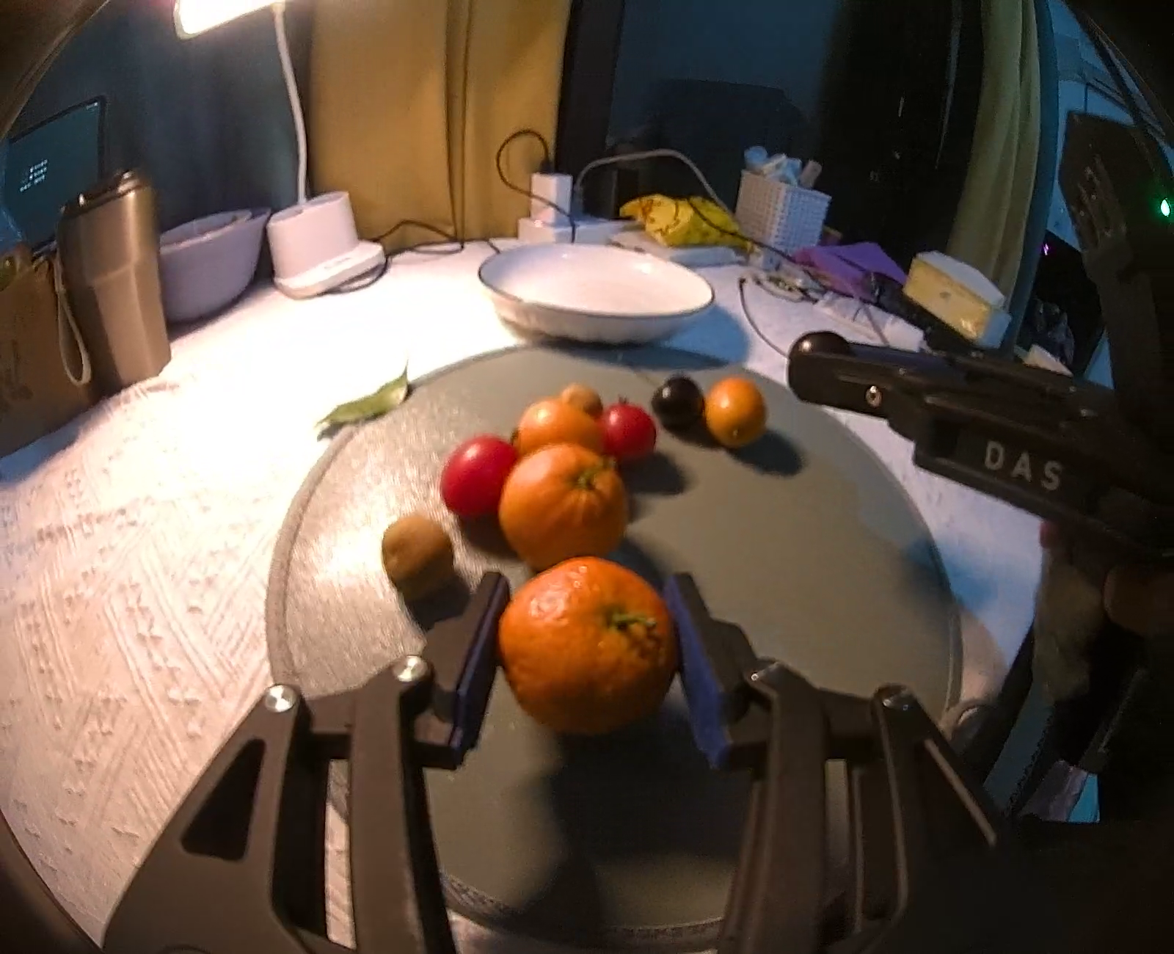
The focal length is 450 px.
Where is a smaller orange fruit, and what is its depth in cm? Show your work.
Pixel: (557, 425)
Endpoints: (515, 430), (600, 423)
Span in the image = √((600 − 515)² + (430 − 423)²) = 85 px
Real span ≈ 3.5 cm
Distance from the camera = focal length × real span / span in the image = 450 × 3.5 / 85 = 18.5 cm
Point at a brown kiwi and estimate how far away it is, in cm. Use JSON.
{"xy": [416, 557], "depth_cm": 13.6}
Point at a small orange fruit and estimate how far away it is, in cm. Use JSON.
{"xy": [736, 410], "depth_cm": 20.5}
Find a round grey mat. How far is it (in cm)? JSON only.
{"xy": [807, 557], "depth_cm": 17.6}
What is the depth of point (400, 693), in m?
0.068
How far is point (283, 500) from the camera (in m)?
0.167
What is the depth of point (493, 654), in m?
0.097
